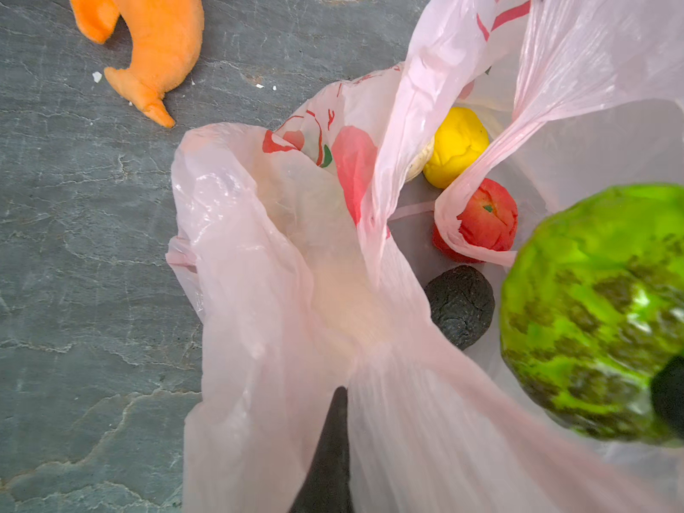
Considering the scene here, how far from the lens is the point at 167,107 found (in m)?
0.251

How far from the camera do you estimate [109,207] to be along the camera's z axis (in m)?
0.218

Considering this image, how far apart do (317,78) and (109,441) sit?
0.328 metres

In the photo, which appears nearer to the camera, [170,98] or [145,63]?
[145,63]

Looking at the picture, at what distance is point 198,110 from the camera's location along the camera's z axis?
258 millimetres

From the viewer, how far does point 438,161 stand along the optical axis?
261mm

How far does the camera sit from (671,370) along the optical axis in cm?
7.0

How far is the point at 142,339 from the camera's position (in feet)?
0.657

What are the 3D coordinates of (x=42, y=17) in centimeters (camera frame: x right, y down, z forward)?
(-25.4, -19.0, 24.6)

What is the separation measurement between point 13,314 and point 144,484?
127 mm

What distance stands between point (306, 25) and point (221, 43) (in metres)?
0.100

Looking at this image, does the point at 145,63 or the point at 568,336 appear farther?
the point at 145,63

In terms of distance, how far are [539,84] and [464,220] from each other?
12.9 cm

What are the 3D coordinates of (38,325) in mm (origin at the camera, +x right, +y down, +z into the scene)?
(-189, 40, 189)

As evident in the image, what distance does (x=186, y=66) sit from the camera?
242mm

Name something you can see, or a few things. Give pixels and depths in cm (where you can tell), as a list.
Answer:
- grey tabletop (54, 266): 20.0 cm
- dark avocado (461, 306): 21.4 cm
- yellow lemon (456, 146): 25.2 cm
- thin translucent pink plastic bag (263, 266)
- red plastic apple (487, 219): 22.4 cm

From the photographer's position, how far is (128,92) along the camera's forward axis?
9.11 inches

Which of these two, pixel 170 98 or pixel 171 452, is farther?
pixel 170 98
